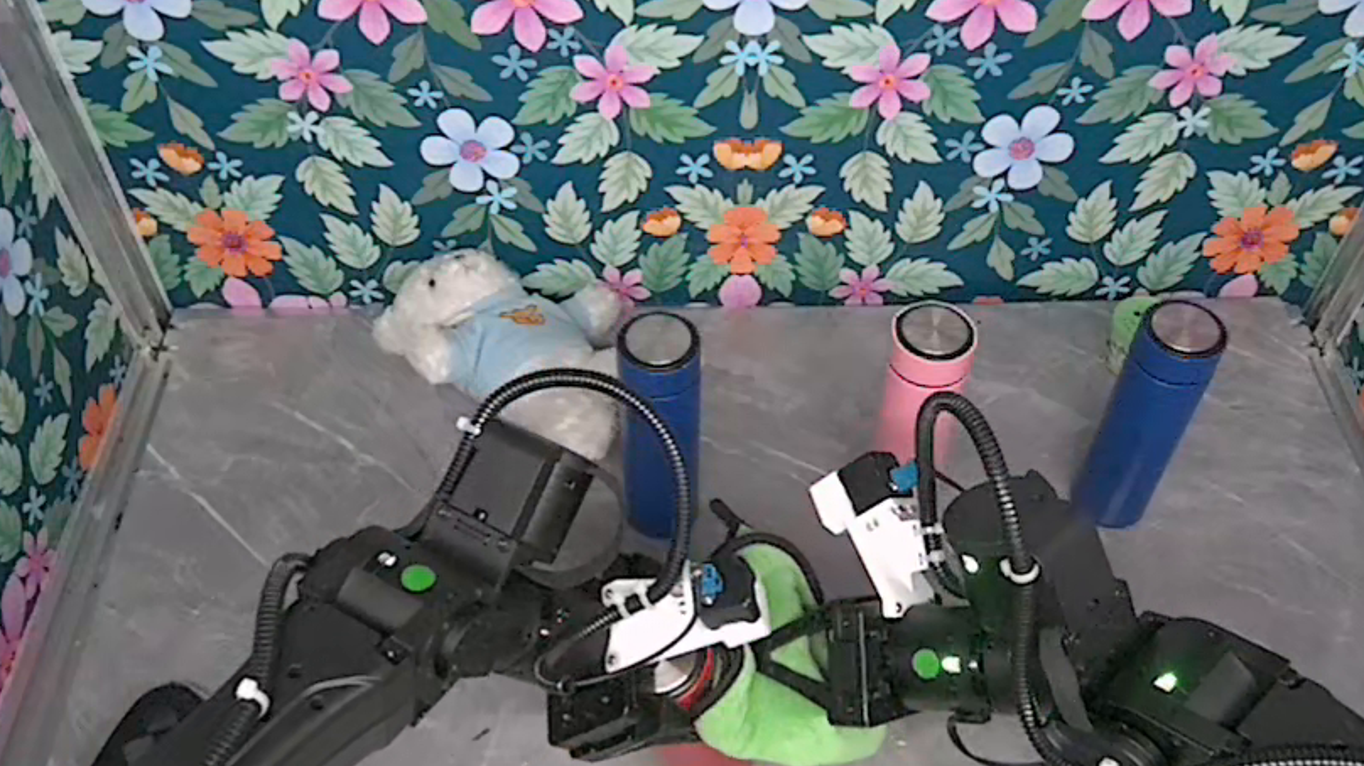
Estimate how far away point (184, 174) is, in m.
1.14
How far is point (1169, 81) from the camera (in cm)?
106.9
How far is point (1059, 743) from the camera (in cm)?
57.5
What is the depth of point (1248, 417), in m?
1.15
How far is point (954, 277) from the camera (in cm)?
124.0
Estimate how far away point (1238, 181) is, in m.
1.15
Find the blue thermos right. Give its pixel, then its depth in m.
(1148, 410), 0.965 m
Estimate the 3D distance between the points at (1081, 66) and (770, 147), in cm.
27.5
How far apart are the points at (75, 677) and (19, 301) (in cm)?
32.7
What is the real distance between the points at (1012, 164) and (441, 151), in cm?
52.1
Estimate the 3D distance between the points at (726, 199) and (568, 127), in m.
0.17
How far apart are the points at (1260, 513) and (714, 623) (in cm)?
64.2
